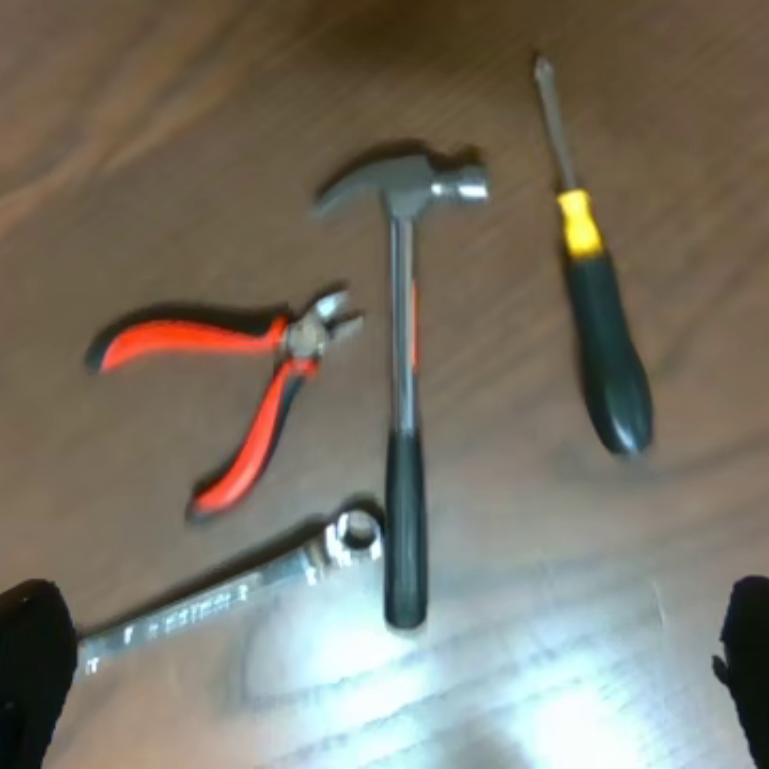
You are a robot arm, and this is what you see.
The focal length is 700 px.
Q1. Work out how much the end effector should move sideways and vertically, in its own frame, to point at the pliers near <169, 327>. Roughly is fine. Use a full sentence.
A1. It's 84 mm to the left and 21 mm down in the gripper's frame.

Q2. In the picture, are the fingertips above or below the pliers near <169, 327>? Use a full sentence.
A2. In the picture, the fingertips are below the pliers near <169, 327>.

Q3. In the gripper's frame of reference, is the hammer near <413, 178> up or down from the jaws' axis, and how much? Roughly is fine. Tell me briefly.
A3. Move the gripper 34 mm up.

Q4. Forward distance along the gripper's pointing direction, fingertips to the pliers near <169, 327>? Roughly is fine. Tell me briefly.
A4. Estimated 179 mm.

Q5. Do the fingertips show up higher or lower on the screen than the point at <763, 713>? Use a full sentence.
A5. The fingertips are higher in the image.

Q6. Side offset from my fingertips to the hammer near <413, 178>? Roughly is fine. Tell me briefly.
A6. For the hammer near <413, 178>: 9 mm to the right.

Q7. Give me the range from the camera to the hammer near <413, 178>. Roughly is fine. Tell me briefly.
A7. Roughly 251 mm.

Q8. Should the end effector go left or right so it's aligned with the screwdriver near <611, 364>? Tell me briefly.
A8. From what I can see, right.

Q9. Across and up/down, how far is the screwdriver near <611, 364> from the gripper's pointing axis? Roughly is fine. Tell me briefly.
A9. Move 81 mm to the right and 27 mm down.

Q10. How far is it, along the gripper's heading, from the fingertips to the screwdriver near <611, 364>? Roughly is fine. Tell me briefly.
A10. Still 160 mm.

